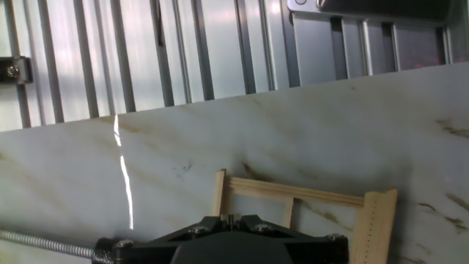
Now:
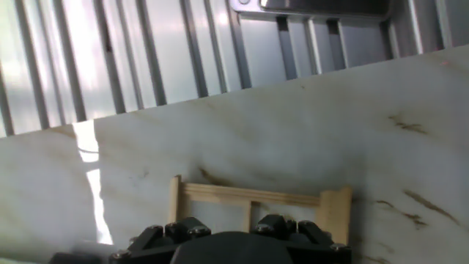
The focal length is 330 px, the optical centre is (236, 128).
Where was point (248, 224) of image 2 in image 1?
[289, 219]
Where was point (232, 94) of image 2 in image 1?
[281, 92]
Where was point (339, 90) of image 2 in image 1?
[389, 93]
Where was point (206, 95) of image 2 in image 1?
[253, 92]
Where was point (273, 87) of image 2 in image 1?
[322, 87]
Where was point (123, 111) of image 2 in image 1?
[171, 105]
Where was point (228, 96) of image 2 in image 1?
[276, 93]
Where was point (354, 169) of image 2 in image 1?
[399, 172]
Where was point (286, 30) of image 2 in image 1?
[339, 31]
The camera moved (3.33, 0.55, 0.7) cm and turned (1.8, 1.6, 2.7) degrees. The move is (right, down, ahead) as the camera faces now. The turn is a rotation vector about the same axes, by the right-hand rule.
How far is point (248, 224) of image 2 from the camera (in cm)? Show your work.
Match in image 1: (289, 219)
Lens distortion: small
With the camera's turn undone = (289, 219) rotated by (-1.8, -1.6, -2.7) degrees = (285, 227)
Parallax in x = 285 - 248 = 37 px
Pixels from centre = 285 - 236 = 49 px
Depth = (focal length * move right - pixels from centre * move ahead) / parallax = (330 * 3.33 - 49 * 0.7) / 37 = (1098.9 - 34.3) / 37 = 1064.6 / 37 = 28.8 cm
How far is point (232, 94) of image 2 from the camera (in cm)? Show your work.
Match in image 1: (281, 92)
Lens distortion: small
With the camera's turn undone = (281, 92) rotated by (-1.8, -1.6, -2.7) degrees = (270, 101)
Parallax in x = 270 - 232 = 38 px
Pixels from centre = 270 - 236 = 34 px
Depth = (focal length * move right - pixels from centre * move ahead) / parallax = (330 * 3.33 - 34 * 0.7) / 38 = (1098.9 - 23.8) / 38 = 1075.1 / 38 = 28.3 cm
